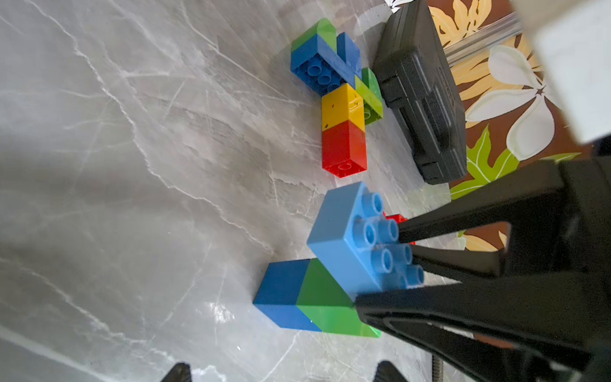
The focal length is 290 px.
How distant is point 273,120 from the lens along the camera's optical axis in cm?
24.8

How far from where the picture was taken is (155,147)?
160 mm

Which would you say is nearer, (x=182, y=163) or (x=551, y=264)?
(x=551, y=264)

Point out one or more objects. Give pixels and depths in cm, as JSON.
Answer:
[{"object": "green brick", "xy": [323, 300], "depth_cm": 15.6}]

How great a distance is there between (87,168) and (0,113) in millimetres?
35

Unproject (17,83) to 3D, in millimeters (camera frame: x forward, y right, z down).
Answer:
(118, -123, -43)

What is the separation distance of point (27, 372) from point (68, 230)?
5.3 centimetres

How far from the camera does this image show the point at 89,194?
129 millimetres

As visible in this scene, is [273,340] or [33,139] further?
[273,340]

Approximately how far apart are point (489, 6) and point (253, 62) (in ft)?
2.164

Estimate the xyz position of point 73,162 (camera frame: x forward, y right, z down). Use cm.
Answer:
(12.7, -10.7, -1.2)

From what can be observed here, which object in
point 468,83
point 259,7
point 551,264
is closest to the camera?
point 551,264

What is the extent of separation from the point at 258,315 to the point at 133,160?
0.119 m

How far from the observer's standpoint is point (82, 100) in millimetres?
136

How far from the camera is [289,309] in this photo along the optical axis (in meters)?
0.174

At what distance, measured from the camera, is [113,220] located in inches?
5.29

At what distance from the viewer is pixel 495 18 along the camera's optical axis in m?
0.704

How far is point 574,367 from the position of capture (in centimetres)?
8.4
